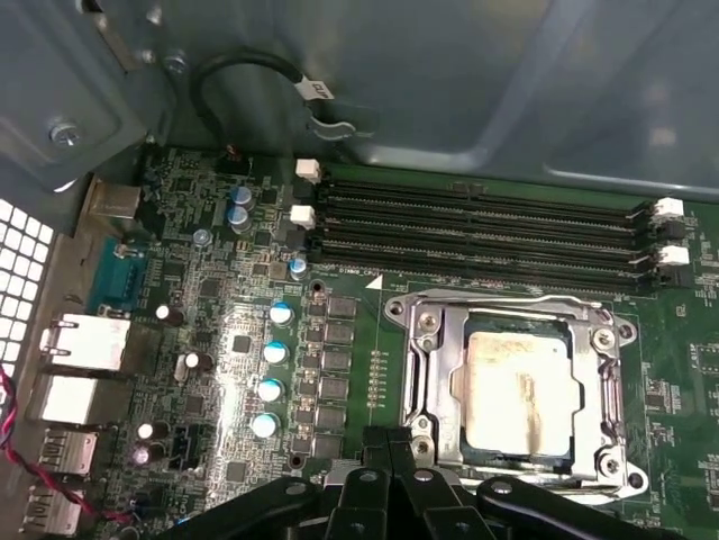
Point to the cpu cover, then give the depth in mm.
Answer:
(512, 309), 177 mm

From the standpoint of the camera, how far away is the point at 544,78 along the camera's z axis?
14.0cm

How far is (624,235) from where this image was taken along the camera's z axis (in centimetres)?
18.7

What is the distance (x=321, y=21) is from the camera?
0.427ft

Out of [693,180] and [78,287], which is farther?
[693,180]

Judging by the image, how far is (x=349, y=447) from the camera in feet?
0.54

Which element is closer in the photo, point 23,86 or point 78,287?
point 23,86

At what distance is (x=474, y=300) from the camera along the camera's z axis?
17.7cm

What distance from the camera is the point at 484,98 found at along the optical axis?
0.15 meters

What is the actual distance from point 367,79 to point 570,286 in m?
0.12

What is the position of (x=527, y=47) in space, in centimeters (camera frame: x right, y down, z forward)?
(5.0, -6.7, 13.0)

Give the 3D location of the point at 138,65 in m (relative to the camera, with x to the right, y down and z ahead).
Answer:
(-0.065, -0.062, 0.131)

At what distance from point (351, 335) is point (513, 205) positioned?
9.0 cm

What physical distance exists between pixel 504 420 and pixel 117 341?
0.447ft

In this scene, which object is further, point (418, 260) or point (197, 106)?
point (418, 260)

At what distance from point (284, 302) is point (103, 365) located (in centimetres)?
6.6

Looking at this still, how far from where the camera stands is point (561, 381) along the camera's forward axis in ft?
0.55

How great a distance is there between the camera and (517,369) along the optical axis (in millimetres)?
167
